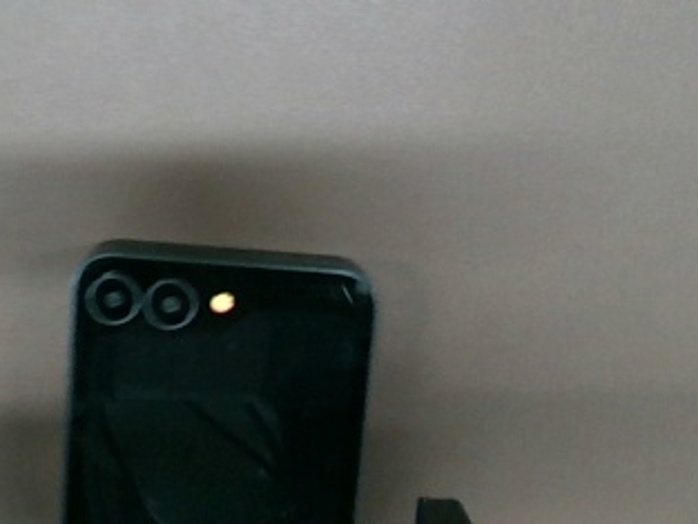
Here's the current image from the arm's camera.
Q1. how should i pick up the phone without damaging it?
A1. grip it gently by its side edges and keep off the camera lenses.

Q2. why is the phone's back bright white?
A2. it isn't white, the back of the phone is black.

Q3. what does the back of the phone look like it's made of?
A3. shiny glass or glossy plastic

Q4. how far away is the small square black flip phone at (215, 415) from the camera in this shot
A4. 20.3cm.

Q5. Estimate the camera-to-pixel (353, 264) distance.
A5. 21.3cm.

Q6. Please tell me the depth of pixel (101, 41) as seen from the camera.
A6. 19.5cm.

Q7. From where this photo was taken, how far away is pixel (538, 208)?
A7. 22.1cm.

